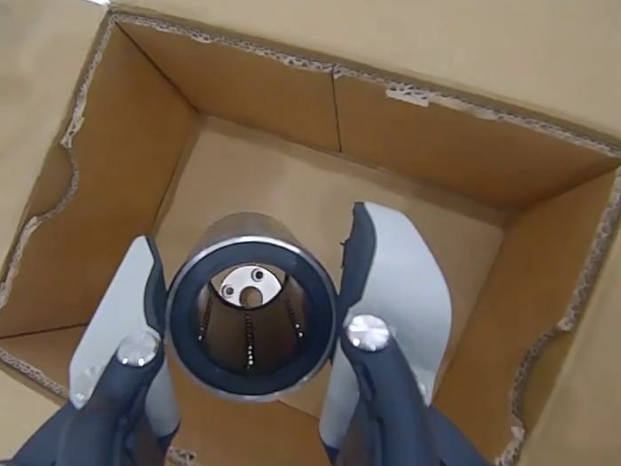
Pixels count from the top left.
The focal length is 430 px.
Measured in 3D, the distance from the dark metal cylinder at pixel (x=252, y=356) to the brown corrugated cardboard box at pixel (x=460, y=34) is 18.3 cm.
Side to side, the width of the dark metal cylinder is about 4.5 cm.
Looking at the brown corrugated cardboard box and the dark metal cylinder, the one further back is the brown corrugated cardboard box.
